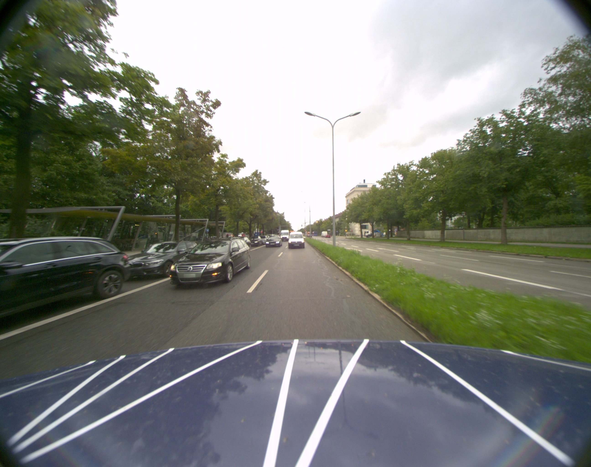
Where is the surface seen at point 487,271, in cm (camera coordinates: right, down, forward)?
(783, 148, 852)

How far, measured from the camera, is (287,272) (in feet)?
29.3

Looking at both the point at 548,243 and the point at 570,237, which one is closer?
the point at 548,243

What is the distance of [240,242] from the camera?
923 centimetres

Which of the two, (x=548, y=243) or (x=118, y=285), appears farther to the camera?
(x=548, y=243)

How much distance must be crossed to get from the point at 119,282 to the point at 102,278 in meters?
0.55

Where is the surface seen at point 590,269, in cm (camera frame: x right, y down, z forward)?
(1301, 150, 918)

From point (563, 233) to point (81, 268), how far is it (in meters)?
39.8

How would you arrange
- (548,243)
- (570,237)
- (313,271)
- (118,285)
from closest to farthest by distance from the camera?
1. (118,285)
2. (313,271)
3. (548,243)
4. (570,237)

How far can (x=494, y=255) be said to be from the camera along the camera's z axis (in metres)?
15.4

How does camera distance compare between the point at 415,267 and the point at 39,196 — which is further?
the point at 39,196

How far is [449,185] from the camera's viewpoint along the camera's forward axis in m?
23.2

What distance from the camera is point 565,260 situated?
12222mm

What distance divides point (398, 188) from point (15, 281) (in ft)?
136

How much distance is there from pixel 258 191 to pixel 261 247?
13411 mm

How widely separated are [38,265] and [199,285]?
395 cm

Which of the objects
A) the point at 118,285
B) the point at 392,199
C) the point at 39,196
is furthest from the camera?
the point at 392,199

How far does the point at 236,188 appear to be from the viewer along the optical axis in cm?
2077

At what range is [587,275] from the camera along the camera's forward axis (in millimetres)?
7891

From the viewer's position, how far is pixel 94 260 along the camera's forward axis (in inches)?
206

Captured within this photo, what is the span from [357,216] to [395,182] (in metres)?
19.0

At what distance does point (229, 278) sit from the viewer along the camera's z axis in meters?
6.85

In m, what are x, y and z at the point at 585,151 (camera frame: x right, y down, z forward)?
(23.41, -6.81, 16.81)
